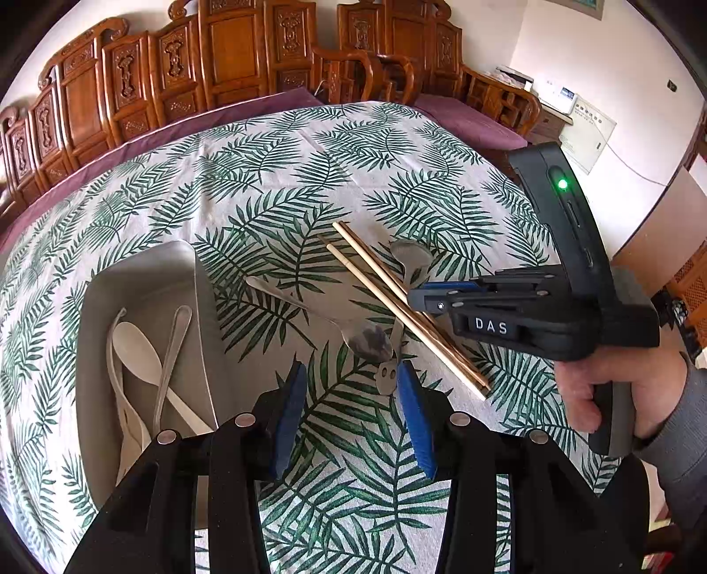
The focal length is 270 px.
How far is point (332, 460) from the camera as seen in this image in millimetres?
162

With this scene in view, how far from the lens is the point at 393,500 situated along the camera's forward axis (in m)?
0.149

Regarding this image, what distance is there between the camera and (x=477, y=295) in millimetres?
159

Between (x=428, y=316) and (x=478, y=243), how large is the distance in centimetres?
13.3

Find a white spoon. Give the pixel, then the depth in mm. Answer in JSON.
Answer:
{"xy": [137, 349], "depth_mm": 167}

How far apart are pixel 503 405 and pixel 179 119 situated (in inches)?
50.49

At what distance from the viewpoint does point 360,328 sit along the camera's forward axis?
0.218 meters

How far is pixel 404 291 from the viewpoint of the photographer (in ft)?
0.744

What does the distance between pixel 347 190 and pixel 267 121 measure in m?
0.296

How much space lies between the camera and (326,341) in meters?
0.210

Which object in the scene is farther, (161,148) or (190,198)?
(161,148)

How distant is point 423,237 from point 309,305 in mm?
146

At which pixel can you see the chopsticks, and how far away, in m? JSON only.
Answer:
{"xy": [380, 274], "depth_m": 0.234}

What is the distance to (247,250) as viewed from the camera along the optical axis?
0.826 ft

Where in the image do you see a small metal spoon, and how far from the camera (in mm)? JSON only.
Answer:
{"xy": [318, 314], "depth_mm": 222}

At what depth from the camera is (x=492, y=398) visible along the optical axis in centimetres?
19.3

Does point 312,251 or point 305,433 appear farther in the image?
point 312,251

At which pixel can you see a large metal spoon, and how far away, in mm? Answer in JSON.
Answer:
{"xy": [409, 258], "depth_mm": 262}

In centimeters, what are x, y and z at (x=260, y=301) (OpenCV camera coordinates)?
(-7.9, 0.1, 22.3)

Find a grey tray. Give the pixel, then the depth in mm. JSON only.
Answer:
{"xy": [186, 274], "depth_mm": 210}

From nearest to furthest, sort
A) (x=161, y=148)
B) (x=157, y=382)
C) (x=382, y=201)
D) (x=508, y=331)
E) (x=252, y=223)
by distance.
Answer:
(x=508, y=331), (x=157, y=382), (x=252, y=223), (x=382, y=201), (x=161, y=148)

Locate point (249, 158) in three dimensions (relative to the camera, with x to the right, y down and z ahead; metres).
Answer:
(-0.156, -0.215, 0.349)
